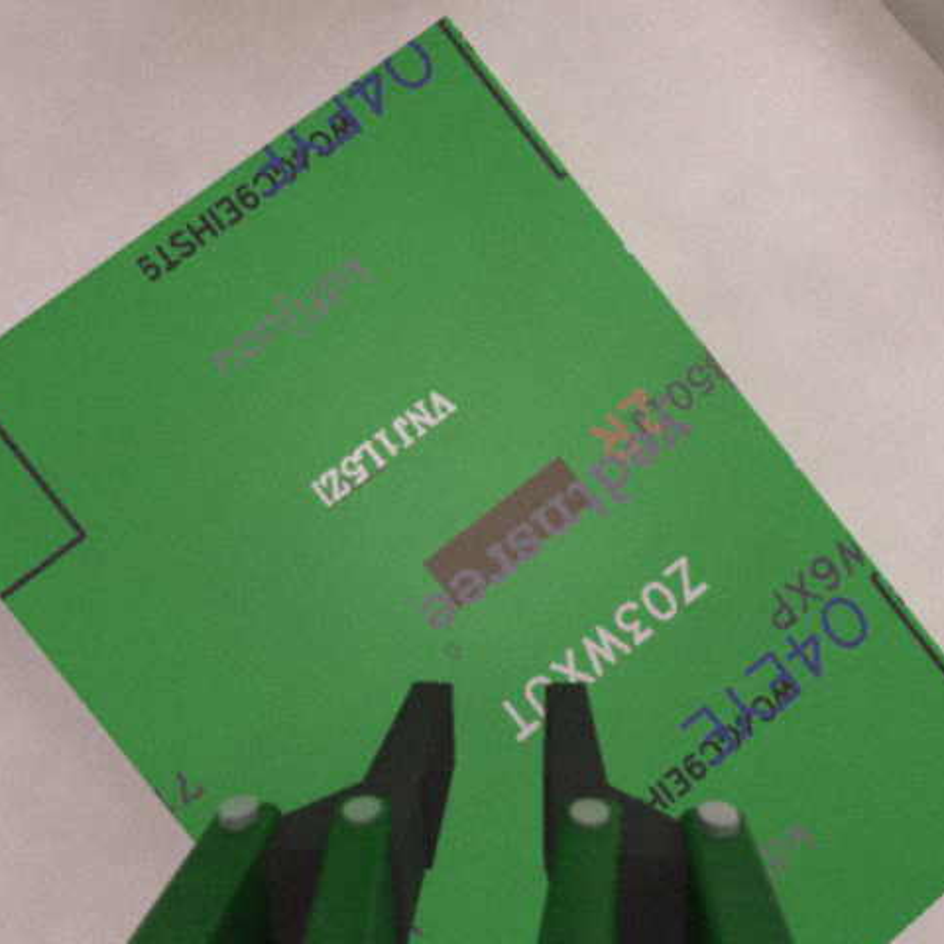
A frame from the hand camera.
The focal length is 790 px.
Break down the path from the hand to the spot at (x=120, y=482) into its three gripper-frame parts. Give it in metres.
0.085 meters to the left, 0.031 meters up, 0.041 meters forward.

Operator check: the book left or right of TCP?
Left.

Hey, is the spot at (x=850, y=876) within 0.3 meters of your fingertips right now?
Yes.

